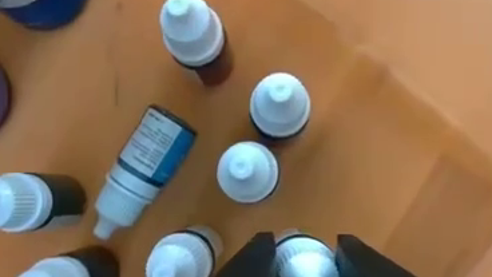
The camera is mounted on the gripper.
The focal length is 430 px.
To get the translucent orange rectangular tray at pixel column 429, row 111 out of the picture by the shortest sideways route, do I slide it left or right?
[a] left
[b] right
[b]
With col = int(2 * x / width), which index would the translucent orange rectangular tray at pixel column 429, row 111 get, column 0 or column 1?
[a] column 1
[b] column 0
[a]
